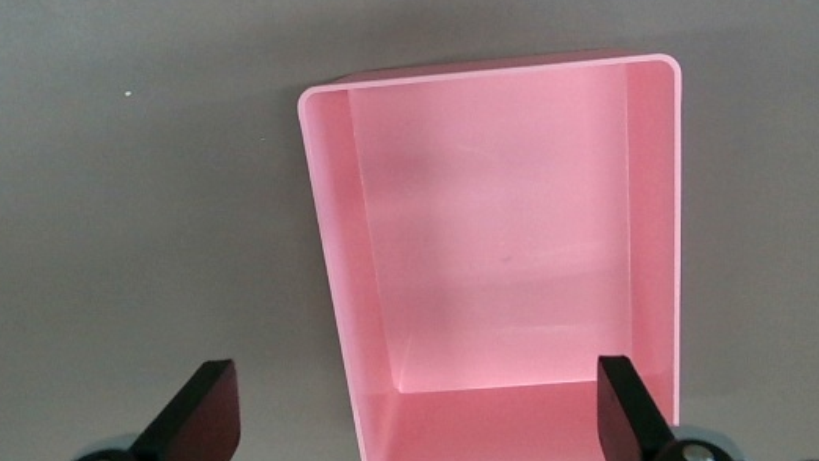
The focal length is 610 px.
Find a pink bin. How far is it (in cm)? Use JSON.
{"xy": [497, 205], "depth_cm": 50.6}
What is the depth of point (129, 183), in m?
0.507
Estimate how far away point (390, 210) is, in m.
0.512
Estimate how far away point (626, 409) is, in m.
0.122
